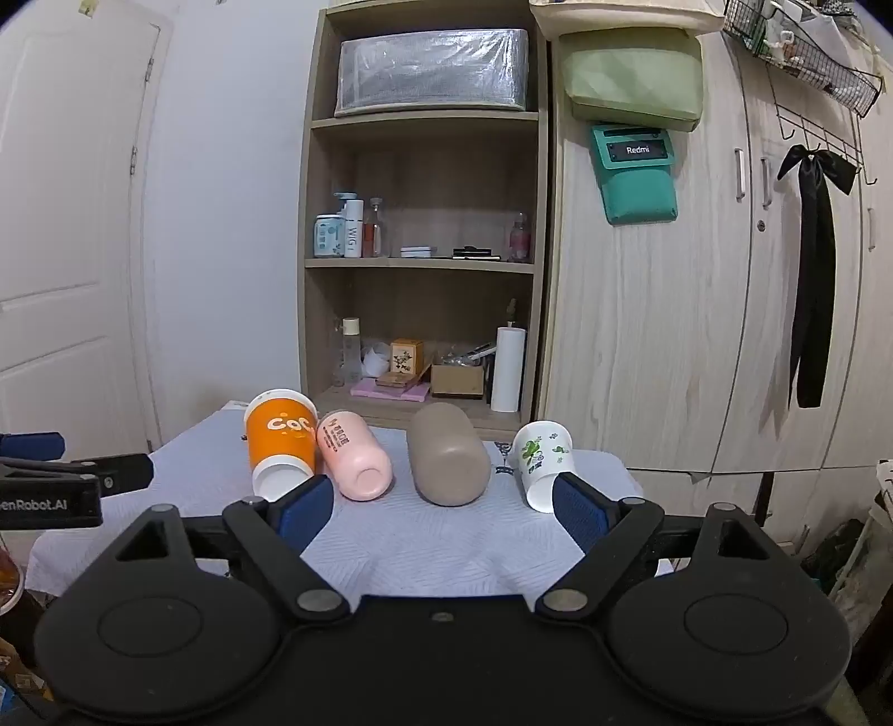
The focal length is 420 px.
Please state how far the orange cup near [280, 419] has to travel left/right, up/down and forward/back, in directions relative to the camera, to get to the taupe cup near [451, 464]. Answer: 17.2 centimetres right; 3.7 centimetres down; 2.5 centimetres back
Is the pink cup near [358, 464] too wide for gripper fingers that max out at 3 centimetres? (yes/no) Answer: yes
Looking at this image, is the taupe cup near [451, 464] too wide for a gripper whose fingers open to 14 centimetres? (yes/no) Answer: no
